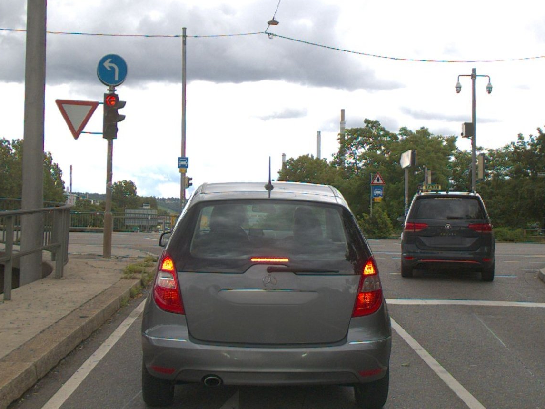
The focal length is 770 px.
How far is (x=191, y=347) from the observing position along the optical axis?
16.6ft

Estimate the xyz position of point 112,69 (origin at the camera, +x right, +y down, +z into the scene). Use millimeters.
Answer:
(-3172, -2552, 15216)

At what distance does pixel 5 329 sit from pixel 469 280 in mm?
9442

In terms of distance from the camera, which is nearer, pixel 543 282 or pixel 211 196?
pixel 211 196

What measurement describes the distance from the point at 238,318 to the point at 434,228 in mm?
9363

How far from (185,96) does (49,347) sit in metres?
40.7

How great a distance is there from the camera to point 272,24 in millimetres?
32893

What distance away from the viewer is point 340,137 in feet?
251

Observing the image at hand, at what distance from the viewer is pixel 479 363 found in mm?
7215

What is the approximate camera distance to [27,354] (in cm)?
622

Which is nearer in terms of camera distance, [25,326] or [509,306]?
[25,326]

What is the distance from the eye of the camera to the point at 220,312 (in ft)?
16.6

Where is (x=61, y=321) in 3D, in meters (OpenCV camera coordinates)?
(-2.11, 1.12, 7.76)

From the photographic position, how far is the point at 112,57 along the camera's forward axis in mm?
15249

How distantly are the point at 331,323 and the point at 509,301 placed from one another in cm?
711

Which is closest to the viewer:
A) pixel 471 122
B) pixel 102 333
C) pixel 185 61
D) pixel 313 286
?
pixel 313 286

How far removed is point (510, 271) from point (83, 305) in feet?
34.7

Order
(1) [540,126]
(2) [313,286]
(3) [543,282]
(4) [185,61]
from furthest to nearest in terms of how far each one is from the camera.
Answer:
1. (1) [540,126]
2. (4) [185,61]
3. (3) [543,282]
4. (2) [313,286]

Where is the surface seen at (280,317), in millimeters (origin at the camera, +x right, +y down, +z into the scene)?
(52, 705, 5057)

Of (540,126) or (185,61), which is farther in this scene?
(540,126)

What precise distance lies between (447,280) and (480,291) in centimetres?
158

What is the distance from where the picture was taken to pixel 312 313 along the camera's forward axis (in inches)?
198

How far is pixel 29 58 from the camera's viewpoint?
1147 cm
